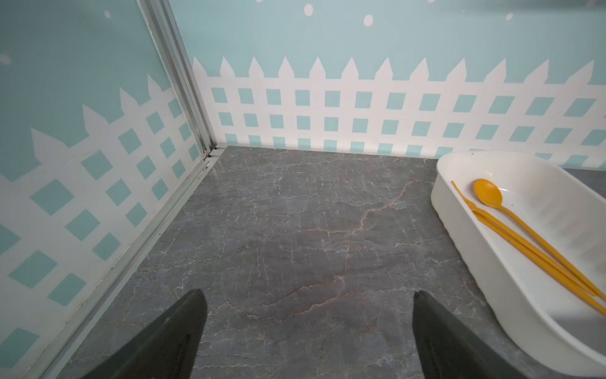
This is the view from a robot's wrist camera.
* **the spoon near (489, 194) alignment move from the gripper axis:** right by 0.28m, down by 0.07m
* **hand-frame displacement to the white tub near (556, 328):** right by 0.19m, down by 0.07m, forward by 0.03m
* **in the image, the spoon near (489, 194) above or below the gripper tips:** above
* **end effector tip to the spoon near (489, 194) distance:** 0.37m
